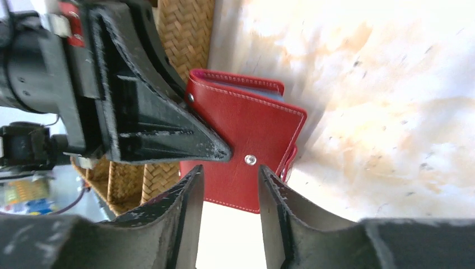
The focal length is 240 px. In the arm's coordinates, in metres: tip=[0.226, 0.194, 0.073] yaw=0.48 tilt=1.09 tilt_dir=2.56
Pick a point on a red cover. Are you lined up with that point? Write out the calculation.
Red cover: pixel (257, 123)
Where the gripper would land if lowered straight down: (272, 164)
Error right in the image ≈ 0.000 m
Error up in the image ≈ 0.029 m
Image right, in the arm's axes = (cos(yaw), sin(yaw)) = (cos(0.48), sin(0.48)) = (0.887, 0.462)
Image up, in the arm's axes = (-sin(yaw), cos(yaw)) = (-0.462, 0.887)
Move = error right × image right + error up × image up = 0.000 × (0.887, 0.462) + 0.029 × (-0.462, 0.887) = (-0.013, 0.026) m
Target = tip + move = (0.226, 0.194) + (-0.013, 0.026) = (0.213, 0.220) m
Length of the move = √((-0.013)² + 0.026²) = 0.029 m
Lined up (within 0.02 m)? 0.029 ≥ 0.02, so no
